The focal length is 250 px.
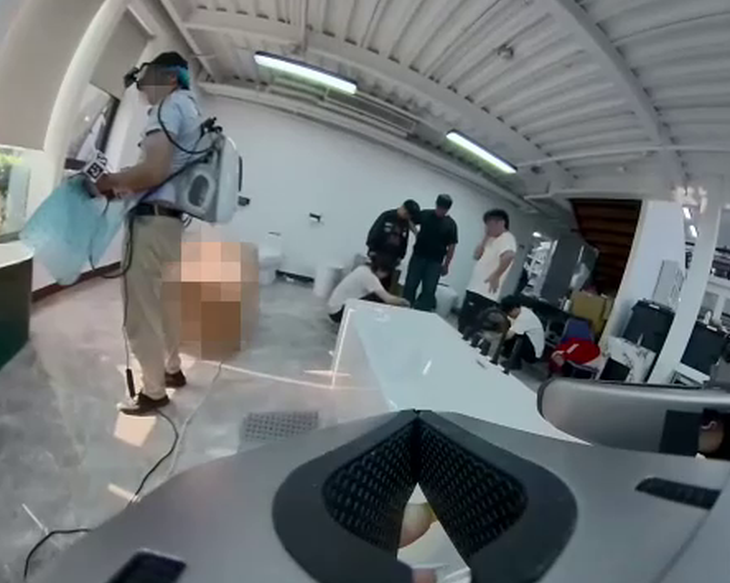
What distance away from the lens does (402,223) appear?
3.025 meters

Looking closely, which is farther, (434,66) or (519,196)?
(519,196)

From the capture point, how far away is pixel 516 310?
2.531 metres

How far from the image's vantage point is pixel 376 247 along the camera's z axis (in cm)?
305.2

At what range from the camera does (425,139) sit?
3.709 m

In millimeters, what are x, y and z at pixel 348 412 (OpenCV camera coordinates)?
(-93, 584, 1154)

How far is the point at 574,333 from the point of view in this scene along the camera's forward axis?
2.106m

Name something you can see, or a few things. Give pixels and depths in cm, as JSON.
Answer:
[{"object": "mat", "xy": [280, 425], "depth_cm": 118.9}]

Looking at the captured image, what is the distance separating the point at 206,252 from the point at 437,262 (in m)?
2.532

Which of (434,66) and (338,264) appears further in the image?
(338,264)

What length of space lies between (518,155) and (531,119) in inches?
33.23

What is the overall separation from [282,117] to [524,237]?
202.65 inches

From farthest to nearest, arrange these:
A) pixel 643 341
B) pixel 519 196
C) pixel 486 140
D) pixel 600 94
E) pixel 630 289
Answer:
pixel 519 196 > pixel 486 140 > pixel 630 289 > pixel 643 341 > pixel 600 94

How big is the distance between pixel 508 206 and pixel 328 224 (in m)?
3.590

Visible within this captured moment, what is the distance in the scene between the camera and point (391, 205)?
13.342 feet

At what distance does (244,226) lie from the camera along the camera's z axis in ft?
12.335

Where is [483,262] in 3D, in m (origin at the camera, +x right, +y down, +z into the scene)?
(1.050, -0.260, 2.041)

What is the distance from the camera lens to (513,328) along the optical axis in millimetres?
2438
